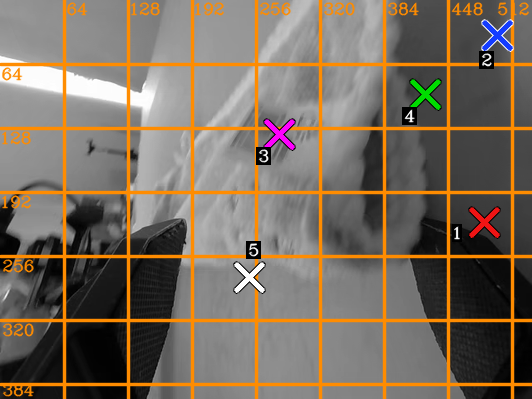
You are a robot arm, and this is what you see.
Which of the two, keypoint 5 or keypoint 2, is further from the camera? From the camera's viewpoint, the farther of keypoint 5 and keypoint 2 is keypoint 5.
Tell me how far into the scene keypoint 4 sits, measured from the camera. The range from the camera to keypoint 4 is 97 mm.
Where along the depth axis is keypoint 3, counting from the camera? In camera coordinates, keypoint 3 has a depth of 111 mm.
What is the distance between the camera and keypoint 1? Measured from the camera, keypoint 1 is 84 mm away.
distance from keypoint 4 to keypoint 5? The actual distance between keypoint 4 and keypoint 5 is close to 143 mm.
